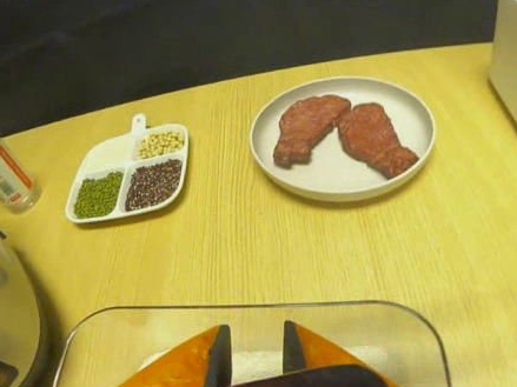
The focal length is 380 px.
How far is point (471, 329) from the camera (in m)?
0.229
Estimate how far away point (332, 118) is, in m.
0.417
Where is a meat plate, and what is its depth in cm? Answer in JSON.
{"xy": [331, 180], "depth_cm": 36.7}
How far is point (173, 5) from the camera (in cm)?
49.1
